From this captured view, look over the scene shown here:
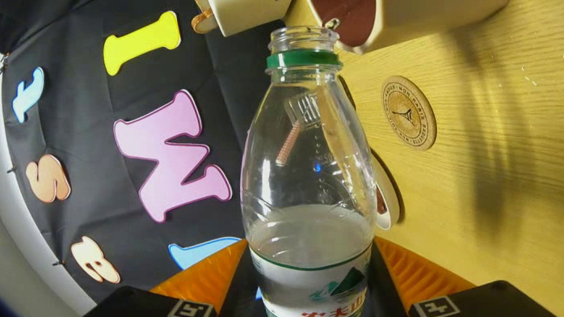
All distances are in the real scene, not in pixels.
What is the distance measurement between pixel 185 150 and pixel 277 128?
633 millimetres

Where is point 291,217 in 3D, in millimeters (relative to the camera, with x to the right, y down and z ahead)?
(3, 26, 100)

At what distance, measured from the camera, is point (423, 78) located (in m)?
0.213

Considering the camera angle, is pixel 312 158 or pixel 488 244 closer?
pixel 312 158

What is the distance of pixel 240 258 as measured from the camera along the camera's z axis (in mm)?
124

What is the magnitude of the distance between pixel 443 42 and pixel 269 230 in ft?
0.665

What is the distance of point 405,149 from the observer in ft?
1.030

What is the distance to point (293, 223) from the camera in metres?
0.100

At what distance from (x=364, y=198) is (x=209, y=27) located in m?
0.496

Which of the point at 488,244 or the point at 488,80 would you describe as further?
the point at 488,244

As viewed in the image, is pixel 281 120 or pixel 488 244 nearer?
pixel 281 120

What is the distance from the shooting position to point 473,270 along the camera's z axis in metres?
0.241

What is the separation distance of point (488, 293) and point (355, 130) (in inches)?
3.64

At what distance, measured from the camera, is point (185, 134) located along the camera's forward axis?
674 millimetres

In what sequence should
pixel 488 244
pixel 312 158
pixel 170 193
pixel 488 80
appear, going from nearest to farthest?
pixel 312 158 → pixel 488 80 → pixel 488 244 → pixel 170 193

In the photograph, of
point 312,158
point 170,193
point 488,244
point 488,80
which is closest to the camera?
point 312,158

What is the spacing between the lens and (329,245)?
99 mm

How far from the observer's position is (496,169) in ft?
0.538

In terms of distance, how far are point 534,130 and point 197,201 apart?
2.343 ft

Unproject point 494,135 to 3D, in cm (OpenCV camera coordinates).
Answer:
(16.1, -1.6, 15.4)

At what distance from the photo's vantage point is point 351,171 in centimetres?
9.9

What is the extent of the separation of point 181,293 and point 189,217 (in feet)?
2.130

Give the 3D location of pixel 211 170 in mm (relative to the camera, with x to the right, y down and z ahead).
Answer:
(-187, 38, 683)
